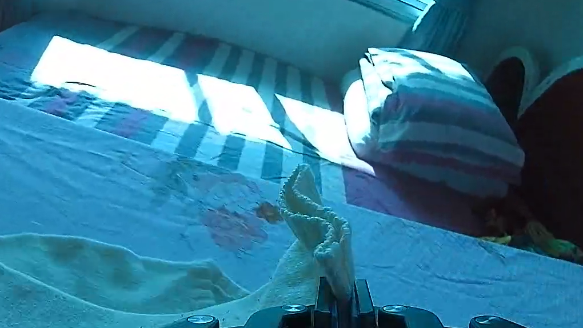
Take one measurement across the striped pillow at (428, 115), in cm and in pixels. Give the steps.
Physical size: about 50.3 cm
Endpoints: (366, 94), (518, 146)
Size in the image = sqrt((518 - 366)^2 + (146 - 94)^2) = 161 px
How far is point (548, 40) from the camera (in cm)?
158.3
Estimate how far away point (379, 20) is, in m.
1.752
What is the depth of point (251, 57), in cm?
169.1
